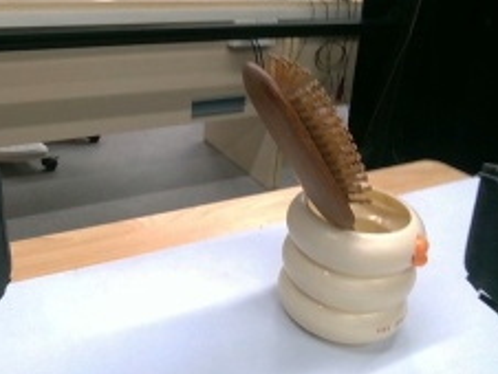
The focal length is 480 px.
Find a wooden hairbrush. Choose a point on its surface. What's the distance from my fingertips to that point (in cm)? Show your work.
Where the fingertips would meet: pixel (227, 185), depth ≈ 11.4 cm
Wooden hairbrush: pixel (289, 97), depth ≈ 29.3 cm
Forward = object depth − fingertip depth = 29.3 − 11.4 = 17.9 cm
Right of the fingertips ≈ 5.4 cm
Down from the fingertips ≈ -4.2 cm
Total distance = √(forward² + right² + down²) = √(17.9² + 5.4² + (-4.2)²) = 19.2 cm
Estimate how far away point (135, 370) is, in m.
0.340
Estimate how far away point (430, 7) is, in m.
1.401
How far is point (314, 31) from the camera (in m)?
1.336
